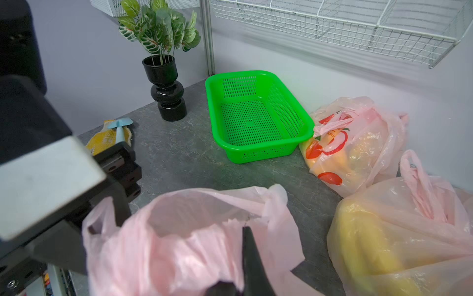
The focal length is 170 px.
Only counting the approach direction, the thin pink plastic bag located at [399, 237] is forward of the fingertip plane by 9.9 centimetres.
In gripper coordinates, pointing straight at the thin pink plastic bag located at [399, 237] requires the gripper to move down.
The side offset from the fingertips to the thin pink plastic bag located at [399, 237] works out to 23.7 centimetres right.
